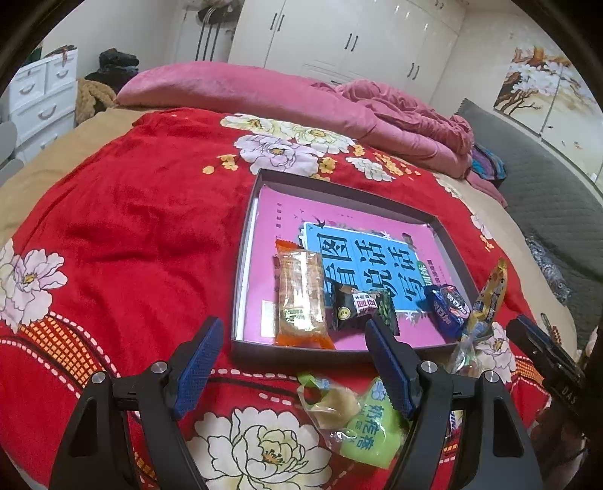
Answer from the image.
Need depth of the spot at (296, 332) from the camera. Roughly is fine.
From the viewpoint of this photo, the spot at (296, 332) is 16 cm away.

How far would I have to move to get from the spot at (430, 337) to the spot at (353, 190) in a straight line? Roughly is fine.
As the crow flies, the spot at (430, 337) to the spot at (353, 190) is 22 cm.

Which sits further from the lens, the spot at (353, 190) or the spot at (303, 394)?
Of the spot at (303, 394) and the spot at (353, 190), the one farther from the camera is the spot at (353, 190).

Distance of the spot at (430, 337) from the lens? Roughly is fine.
Seen from the camera, the spot at (430, 337) lies at a depth of 21 cm.

Estimate how far from the lens the spot at (239, 366) is. Roughly is fine.
The range from the camera to the spot at (239, 366) is 15 cm.

What distance is the spot at (428, 100) from the camera at? Roughly is fine.
From where the picture was taken, the spot at (428, 100) is about 203 cm away.

How far is the spot at (397, 135) from me, looking through this camera? Roughly is fine.
The range from the camera to the spot at (397, 135) is 62 cm.

